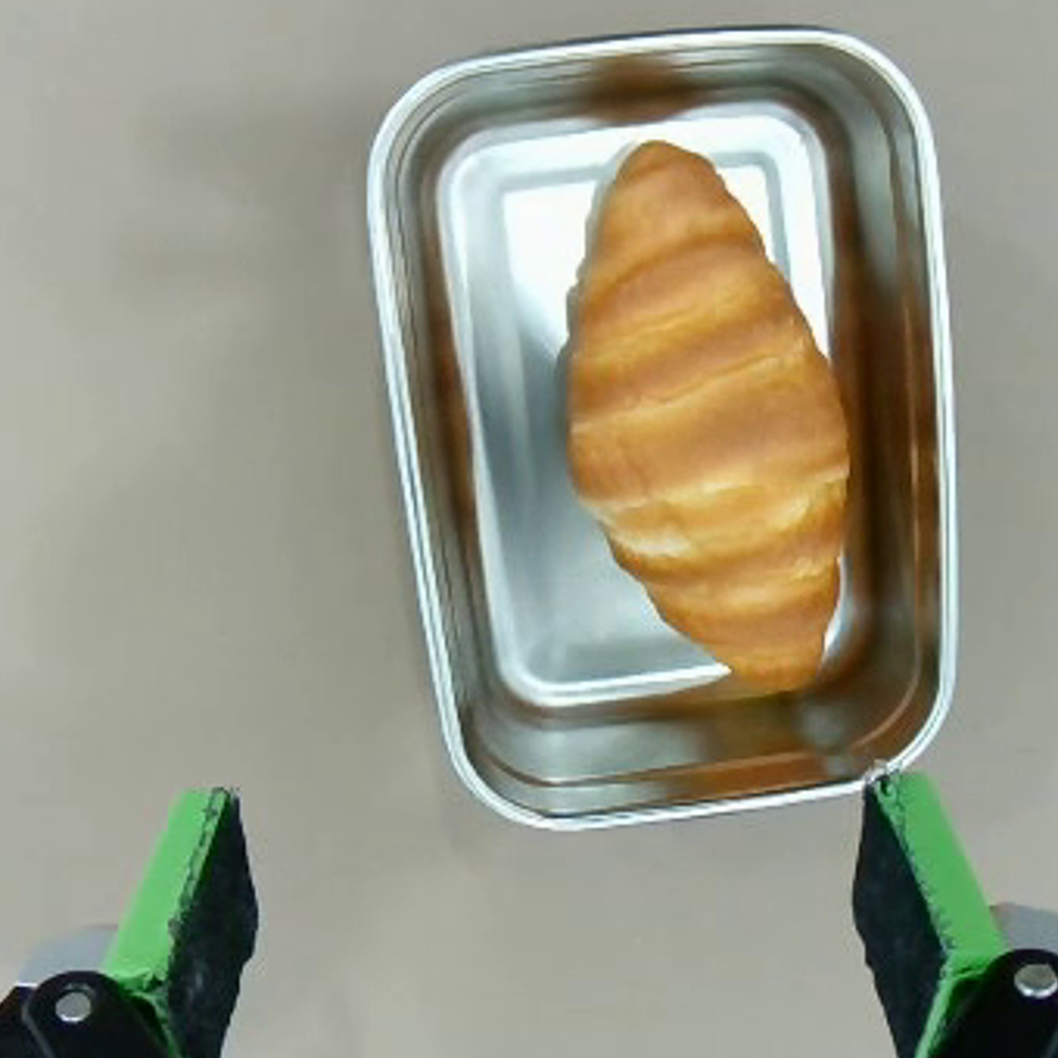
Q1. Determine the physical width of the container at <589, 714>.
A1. 12.7 centimetres

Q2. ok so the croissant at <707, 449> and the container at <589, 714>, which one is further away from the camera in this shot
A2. The container

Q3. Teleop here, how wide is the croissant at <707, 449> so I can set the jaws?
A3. 6.6 centimetres

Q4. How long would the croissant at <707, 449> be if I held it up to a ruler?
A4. 12.5 centimetres

